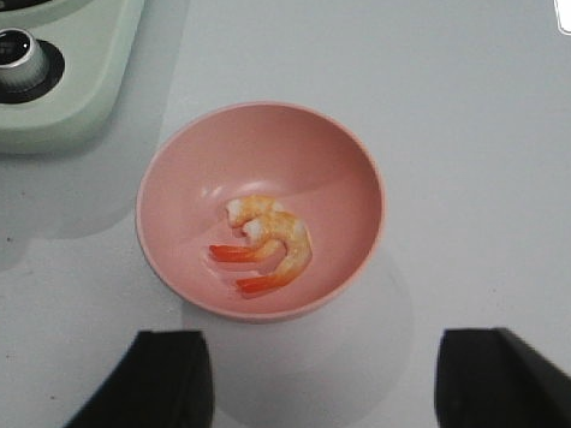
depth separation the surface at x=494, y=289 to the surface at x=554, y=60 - 86 mm.
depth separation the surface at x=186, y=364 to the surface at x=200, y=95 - 332 mm.
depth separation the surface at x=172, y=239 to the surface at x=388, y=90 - 89 mm.
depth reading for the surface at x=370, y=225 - 324 mm.
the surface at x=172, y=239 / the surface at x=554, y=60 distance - 316 mm.
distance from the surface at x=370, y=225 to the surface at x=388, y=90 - 149 mm.
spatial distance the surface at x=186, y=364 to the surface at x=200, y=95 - 353 mm.
